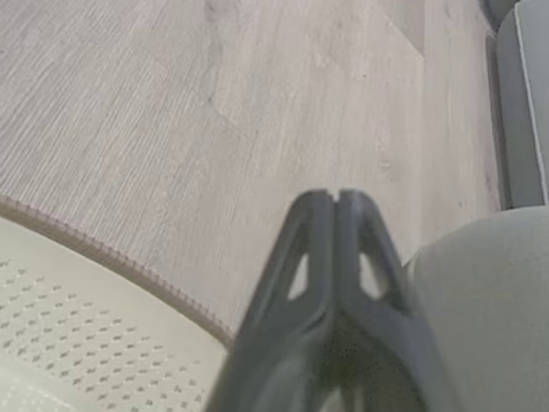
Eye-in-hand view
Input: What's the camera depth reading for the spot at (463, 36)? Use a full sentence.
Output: The distance between the camera and the spot at (463, 36) comes out to 65 inches.
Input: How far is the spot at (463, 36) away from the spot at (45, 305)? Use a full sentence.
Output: As the crow flies, the spot at (463, 36) to the spot at (45, 305) is 56 inches.
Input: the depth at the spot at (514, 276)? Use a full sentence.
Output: The spot at (514, 276) appears at a camera distance of 26 inches.
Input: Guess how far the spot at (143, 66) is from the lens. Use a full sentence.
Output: Measured from the camera, the spot at (143, 66) is 31 inches away.
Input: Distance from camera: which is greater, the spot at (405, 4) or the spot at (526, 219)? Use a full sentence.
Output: As for the spot at (405, 4) and the spot at (526, 219), the farther away is the spot at (405, 4).
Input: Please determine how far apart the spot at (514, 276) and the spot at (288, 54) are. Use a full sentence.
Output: Going straight from the spot at (514, 276) to the spot at (288, 54) covers 20 inches.
